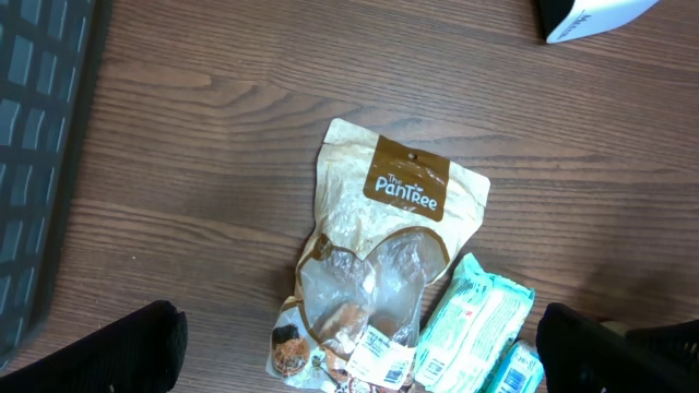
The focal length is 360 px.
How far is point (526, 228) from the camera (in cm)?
33.1
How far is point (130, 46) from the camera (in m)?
0.297
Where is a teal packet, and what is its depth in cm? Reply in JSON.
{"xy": [484, 307], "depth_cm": 30.0}
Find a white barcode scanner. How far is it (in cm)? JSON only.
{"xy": [573, 18], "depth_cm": 28.6}
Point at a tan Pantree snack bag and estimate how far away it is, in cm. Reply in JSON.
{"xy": [401, 200], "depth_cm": 28.5}
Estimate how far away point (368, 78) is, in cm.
31.6
